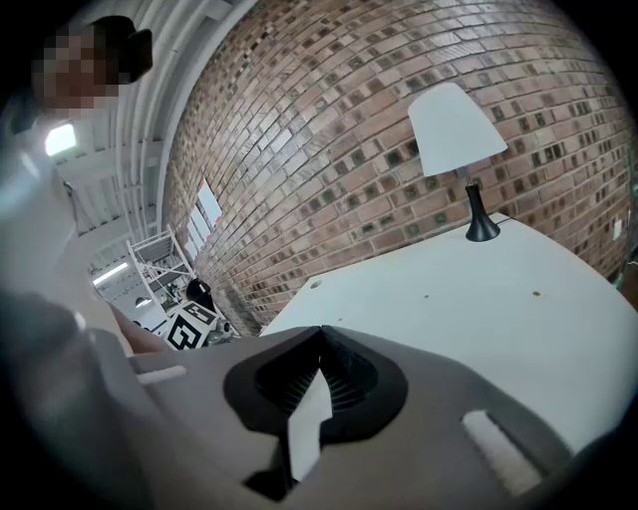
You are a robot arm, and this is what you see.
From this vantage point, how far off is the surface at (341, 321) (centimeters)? Roughly 32.7 centimeters.
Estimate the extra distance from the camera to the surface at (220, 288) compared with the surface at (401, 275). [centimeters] Roughly 107.1 centimeters farther from the camera.
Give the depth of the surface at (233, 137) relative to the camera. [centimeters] Approximately 59.7 centimeters.
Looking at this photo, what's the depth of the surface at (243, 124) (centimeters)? I'd say 54.2 centimeters.
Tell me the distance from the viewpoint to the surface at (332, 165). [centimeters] Its depth is about 48.5 centimeters.
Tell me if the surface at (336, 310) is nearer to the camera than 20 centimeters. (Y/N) N
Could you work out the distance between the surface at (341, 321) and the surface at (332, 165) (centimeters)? Just about 49.3 centimeters.
